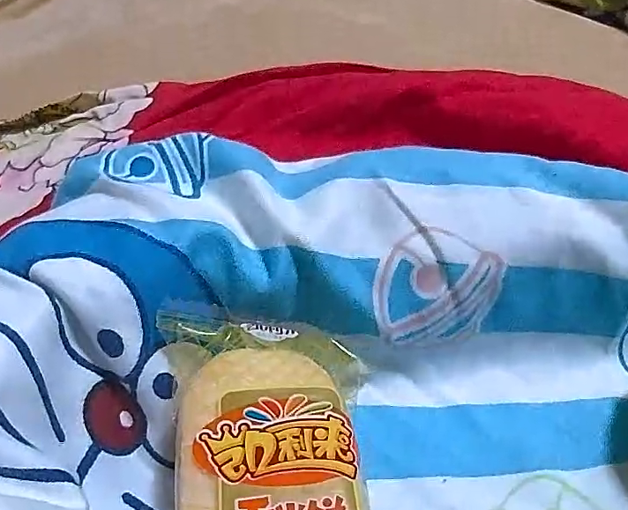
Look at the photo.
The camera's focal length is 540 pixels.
(1) Need to know how much deeper the spot at x=551, y=43 is than the spot at x=534, y=411.
Solution: 32.3 cm
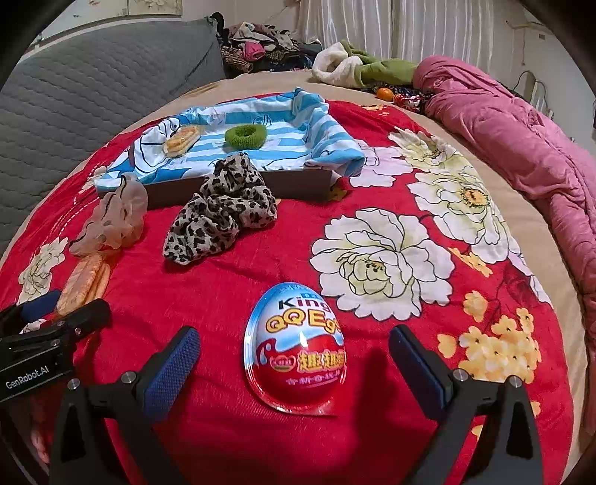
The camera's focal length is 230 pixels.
(2) Need to know how much deeper the spot at x=285, y=189 is than the spot at x=284, y=440.
Solution: 12.5 cm
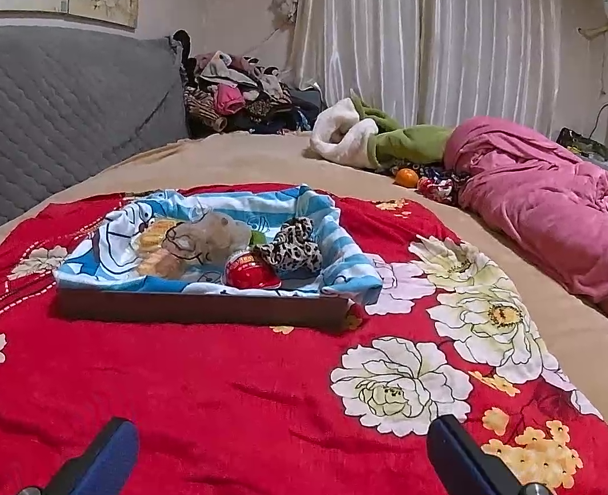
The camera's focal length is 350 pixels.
(3) Need to know how much deeper the spot at x=570, y=282 is than the spot at x=370, y=315.
Solution: 13.8 cm
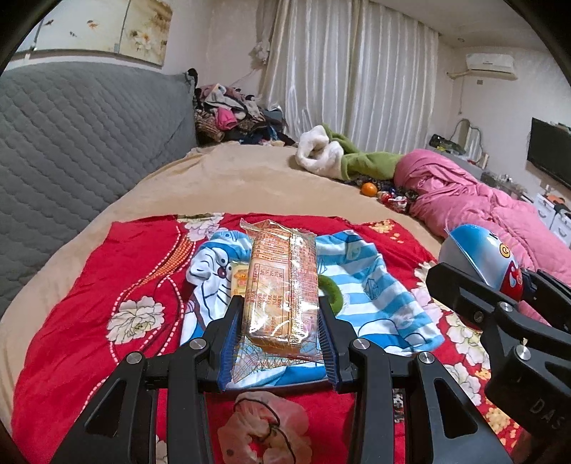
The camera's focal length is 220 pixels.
(4) Need to know how much deeper the spot at x=221, y=246 is than the spot at x=249, y=433.
Solution: 21.6 cm
